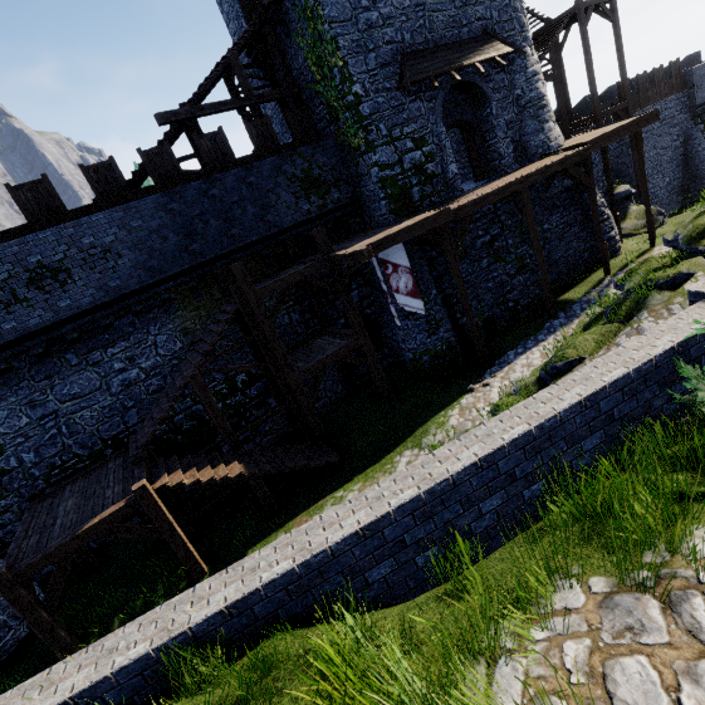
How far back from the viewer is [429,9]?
1493cm

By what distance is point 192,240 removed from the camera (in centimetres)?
1441

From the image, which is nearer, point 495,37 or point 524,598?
point 524,598

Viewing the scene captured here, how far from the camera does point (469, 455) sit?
15.2 feet

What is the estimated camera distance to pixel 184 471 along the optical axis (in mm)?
11705

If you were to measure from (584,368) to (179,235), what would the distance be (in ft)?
44.3

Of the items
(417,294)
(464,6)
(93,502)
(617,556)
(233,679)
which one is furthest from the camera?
(464,6)

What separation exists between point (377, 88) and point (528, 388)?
1219cm

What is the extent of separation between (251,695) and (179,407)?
13439mm

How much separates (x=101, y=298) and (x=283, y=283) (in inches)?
235

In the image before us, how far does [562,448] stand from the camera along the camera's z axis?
4825mm

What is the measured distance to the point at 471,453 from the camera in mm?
4646

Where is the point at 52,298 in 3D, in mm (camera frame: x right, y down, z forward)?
(-9249, -1694, 12761)

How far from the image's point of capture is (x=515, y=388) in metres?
11.1

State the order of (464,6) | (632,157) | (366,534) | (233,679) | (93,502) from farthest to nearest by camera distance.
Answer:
(632,157), (464,6), (93,502), (366,534), (233,679)

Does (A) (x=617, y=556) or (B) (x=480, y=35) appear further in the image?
(B) (x=480, y=35)

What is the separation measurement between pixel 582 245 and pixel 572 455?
58.2 feet

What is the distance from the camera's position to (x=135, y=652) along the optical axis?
407 centimetres

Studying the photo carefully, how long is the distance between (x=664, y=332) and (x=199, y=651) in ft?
21.7

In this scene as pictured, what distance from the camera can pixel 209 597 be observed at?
4310 mm

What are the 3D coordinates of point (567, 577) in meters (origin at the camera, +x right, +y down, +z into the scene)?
(1.72, 1.79, 3.22)

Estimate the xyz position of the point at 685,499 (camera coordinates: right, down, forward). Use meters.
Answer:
(2.69, 1.18, 3.19)

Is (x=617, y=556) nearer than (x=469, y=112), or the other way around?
(x=617, y=556)
